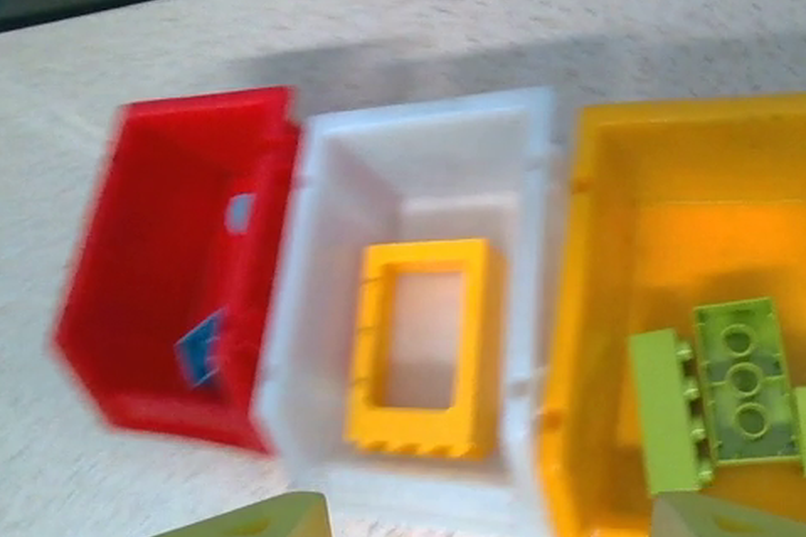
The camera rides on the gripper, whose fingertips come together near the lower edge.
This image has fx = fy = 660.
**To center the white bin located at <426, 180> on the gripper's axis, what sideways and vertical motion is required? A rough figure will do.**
30 mm to the left, 34 mm down

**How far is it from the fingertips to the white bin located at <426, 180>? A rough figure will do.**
268 mm

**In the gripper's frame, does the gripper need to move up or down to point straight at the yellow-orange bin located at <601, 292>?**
down

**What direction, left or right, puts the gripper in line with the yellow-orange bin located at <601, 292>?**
right

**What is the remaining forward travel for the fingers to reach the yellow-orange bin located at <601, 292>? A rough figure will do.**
163 mm

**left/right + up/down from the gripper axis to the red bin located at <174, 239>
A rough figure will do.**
186 mm to the left, 81 mm down

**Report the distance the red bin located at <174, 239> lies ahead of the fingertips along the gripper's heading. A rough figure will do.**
295 mm

